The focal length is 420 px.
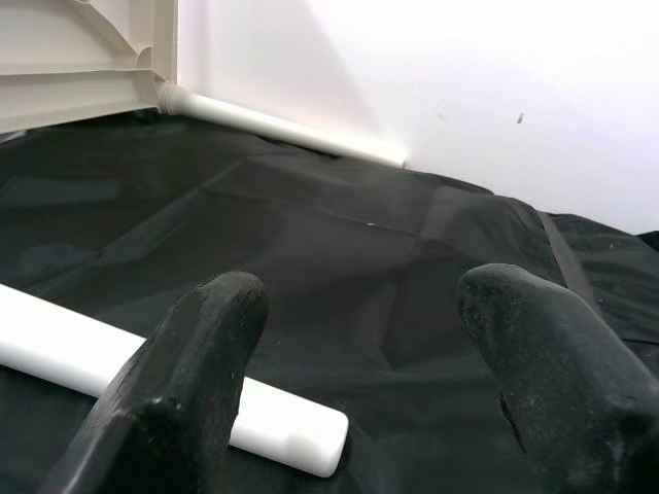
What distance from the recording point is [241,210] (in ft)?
1.105

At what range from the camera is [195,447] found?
0.062m

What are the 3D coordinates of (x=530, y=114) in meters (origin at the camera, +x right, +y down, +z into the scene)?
(0.268, -0.166, 0.543)

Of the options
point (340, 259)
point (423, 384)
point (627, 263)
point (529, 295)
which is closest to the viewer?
point (529, 295)

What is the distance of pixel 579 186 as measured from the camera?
1.772 ft

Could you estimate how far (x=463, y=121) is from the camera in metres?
0.575

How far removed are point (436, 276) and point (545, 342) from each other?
0.745 feet

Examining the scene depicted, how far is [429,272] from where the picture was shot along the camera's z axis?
29.5 cm

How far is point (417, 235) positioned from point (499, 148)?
11.42 inches

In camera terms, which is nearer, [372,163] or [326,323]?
[326,323]

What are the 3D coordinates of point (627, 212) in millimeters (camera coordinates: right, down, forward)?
(382, -37, 524)

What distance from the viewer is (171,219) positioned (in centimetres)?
29.8

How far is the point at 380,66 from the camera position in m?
0.592

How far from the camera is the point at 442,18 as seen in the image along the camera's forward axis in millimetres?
549

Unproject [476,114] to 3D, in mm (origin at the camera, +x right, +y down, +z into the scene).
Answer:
(204, -173, 567)

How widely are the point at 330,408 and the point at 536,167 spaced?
1.641 feet

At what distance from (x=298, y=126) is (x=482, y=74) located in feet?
0.883

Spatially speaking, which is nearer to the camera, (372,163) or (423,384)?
(423,384)

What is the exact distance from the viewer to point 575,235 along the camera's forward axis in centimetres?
47.7

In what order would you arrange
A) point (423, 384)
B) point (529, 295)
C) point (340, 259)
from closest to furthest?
1. point (529, 295)
2. point (423, 384)
3. point (340, 259)

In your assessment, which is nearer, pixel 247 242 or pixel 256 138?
pixel 247 242

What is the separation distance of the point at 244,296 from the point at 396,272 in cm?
21.3

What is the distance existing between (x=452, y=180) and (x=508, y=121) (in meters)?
0.105
